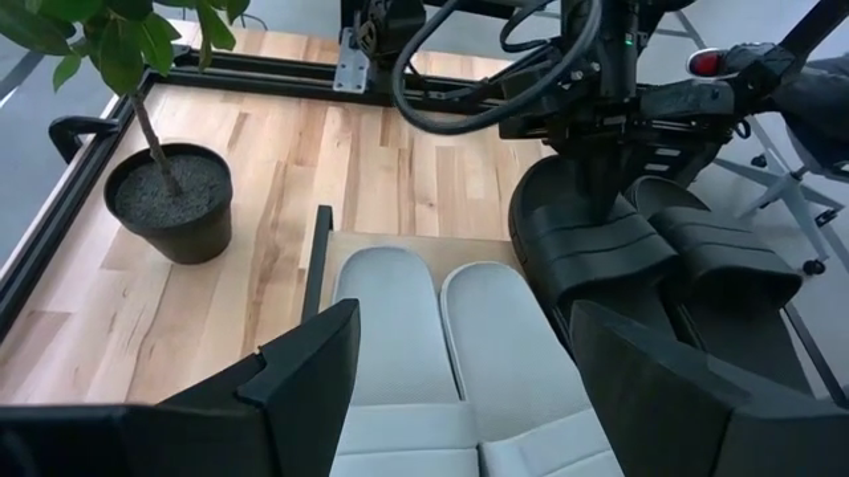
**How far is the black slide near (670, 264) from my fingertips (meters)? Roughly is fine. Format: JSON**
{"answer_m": 0.31}

